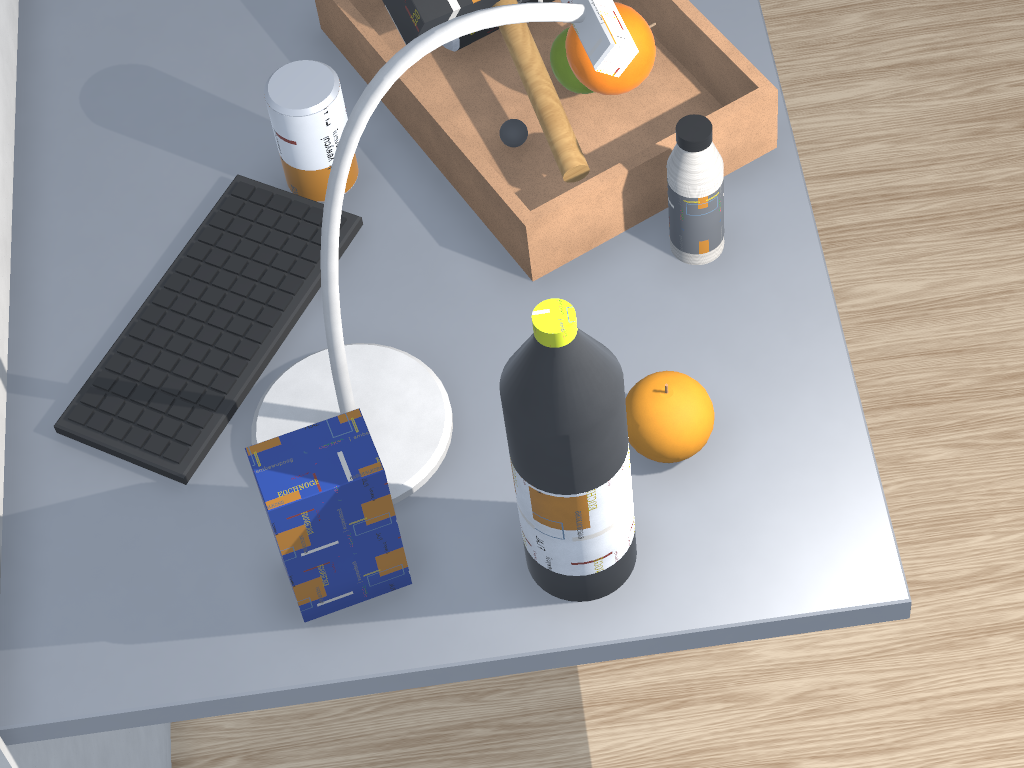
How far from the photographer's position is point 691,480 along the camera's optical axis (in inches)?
68.94

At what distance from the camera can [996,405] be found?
2558 mm

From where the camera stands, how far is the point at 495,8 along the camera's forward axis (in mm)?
1482

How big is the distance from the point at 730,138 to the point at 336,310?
430 mm

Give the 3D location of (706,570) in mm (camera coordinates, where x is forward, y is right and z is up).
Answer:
(1701, 152, -146)

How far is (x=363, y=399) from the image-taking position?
180.3 centimetres

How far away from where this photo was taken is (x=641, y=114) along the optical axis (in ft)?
6.50

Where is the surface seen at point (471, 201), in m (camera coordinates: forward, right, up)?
(1.926, -0.036, 0.162)

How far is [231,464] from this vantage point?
1.80 metres

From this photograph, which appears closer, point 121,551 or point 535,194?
point 121,551

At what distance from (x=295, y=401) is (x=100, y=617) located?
0.787 feet

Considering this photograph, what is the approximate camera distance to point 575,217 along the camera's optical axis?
6.077 ft

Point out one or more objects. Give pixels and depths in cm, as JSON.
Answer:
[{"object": "can", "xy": [307, 125], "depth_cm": 186.9}, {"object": "ball", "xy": [513, 133], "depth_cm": 195.1}]

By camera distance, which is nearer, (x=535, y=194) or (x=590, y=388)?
(x=590, y=388)

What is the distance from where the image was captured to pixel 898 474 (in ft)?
8.25

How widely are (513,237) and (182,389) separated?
31.0 centimetres

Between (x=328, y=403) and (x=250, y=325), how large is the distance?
11.4 cm
